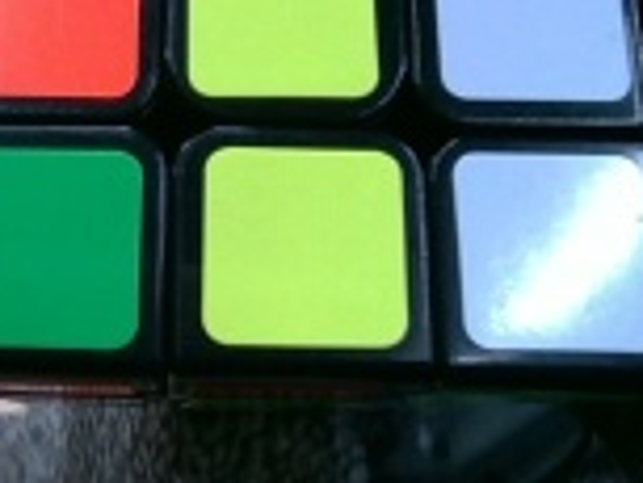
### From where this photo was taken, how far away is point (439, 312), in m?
Approximately 0.077 m.

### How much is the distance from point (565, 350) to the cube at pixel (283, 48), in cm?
approx 3.4 cm

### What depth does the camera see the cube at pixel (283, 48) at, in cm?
Roughly 8.0 cm.

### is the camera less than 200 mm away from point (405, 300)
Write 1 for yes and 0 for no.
1

